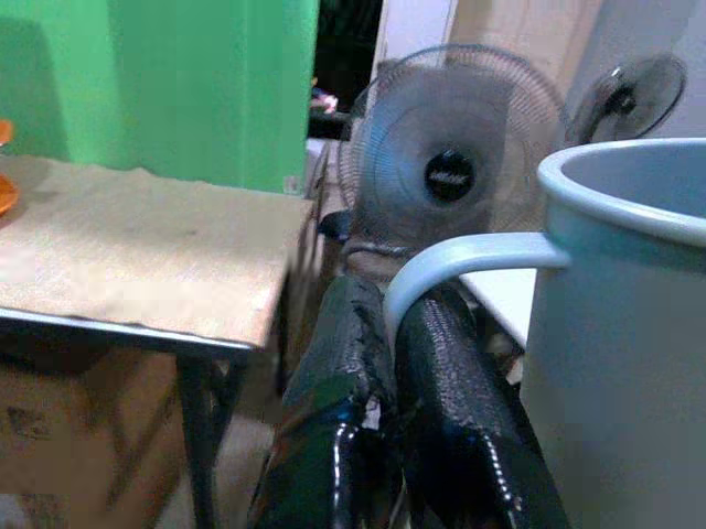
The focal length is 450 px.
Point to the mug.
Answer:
(629,331)

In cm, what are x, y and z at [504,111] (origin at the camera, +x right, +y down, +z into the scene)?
(26.0, -25.5, 76.3)

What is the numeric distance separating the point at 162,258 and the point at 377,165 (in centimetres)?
48.4

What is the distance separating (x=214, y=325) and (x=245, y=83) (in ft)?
1.098

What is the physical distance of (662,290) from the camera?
71mm

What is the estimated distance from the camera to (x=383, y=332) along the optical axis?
73mm

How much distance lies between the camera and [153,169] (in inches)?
23.85

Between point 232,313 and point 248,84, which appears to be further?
point 248,84

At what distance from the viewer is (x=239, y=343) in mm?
335

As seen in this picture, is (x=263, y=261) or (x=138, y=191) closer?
(x=263, y=261)

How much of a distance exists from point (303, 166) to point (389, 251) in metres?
0.470

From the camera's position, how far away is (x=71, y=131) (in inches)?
23.34

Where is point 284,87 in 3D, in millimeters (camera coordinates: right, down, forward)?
(-84, -212, 546)

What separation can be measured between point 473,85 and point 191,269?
0.581 m

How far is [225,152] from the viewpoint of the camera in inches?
23.17

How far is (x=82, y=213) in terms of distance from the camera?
488mm

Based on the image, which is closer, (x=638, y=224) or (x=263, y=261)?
(x=638, y=224)

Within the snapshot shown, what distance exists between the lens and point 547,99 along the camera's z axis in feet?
2.449
